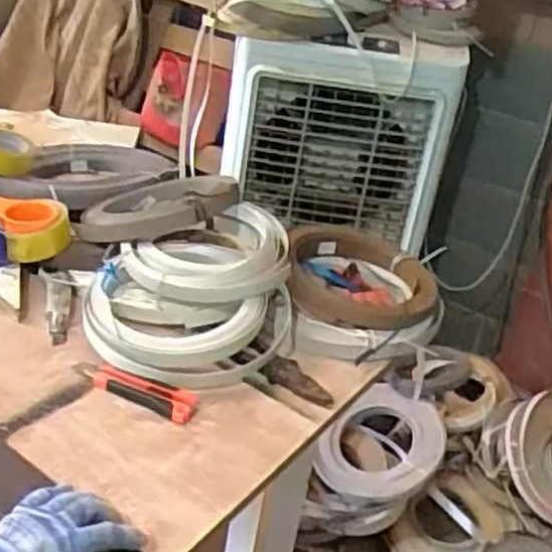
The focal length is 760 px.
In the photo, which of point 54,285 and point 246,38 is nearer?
point 54,285

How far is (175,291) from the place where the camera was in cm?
91.3

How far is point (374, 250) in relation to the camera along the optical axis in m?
1.082

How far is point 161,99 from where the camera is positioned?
2355 millimetres

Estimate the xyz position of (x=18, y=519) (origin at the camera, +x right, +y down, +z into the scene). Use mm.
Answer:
(-208, 196, 617)

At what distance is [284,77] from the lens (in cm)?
173.2

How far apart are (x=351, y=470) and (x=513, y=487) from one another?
347 millimetres

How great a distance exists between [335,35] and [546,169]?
24.21 inches

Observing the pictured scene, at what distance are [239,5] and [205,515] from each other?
1346mm

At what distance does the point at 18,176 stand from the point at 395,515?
101.2 cm

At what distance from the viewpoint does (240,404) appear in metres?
0.837

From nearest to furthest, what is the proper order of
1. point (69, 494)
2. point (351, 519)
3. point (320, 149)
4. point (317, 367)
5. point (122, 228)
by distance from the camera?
1. point (69, 494)
2. point (317, 367)
3. point (122, 228)
4. point (351, 519)
5. point (320, 149)

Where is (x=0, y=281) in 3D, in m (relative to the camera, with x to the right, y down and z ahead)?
(-0.355, 0.007, 0.964)

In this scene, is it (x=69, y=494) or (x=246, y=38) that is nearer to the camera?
(x=69, y=494)

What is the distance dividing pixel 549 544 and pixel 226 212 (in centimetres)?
103.9

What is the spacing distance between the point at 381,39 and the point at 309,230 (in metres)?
0.796

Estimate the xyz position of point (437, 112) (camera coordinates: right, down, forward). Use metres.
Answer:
(0.366, -0.371, 1.714)

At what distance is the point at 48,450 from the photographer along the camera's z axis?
73.7 cm

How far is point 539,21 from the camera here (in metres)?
1.873

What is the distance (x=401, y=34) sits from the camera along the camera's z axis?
1721 millimetres

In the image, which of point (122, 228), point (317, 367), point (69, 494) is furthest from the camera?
point (122, 228)

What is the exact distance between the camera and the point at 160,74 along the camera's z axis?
2.401 m

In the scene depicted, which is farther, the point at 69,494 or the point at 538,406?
the point at 538,406
